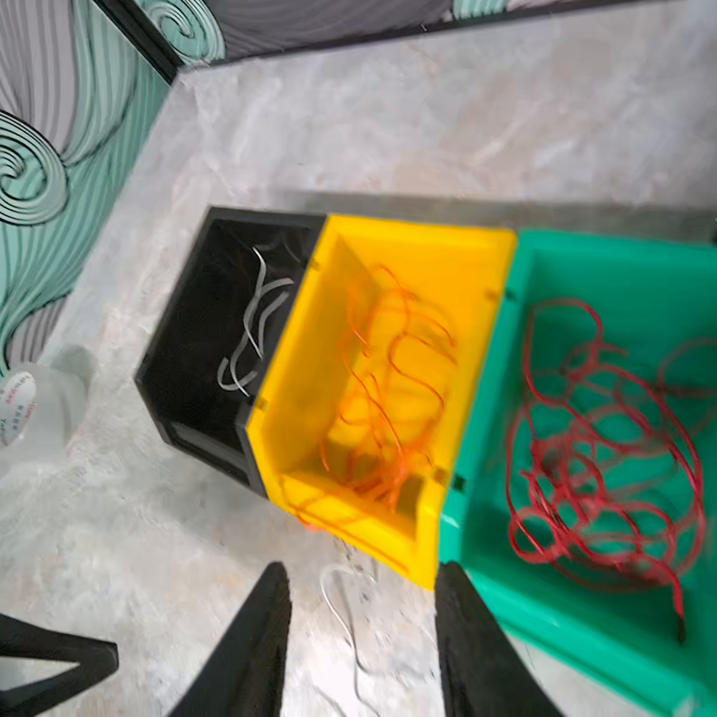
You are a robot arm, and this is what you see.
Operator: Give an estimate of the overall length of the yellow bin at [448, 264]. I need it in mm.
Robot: It comes to about 179 mm.
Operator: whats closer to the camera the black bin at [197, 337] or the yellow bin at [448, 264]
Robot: The yellow bin sits closer.
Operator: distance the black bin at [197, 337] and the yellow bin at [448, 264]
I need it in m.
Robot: About 0.207 m apart.
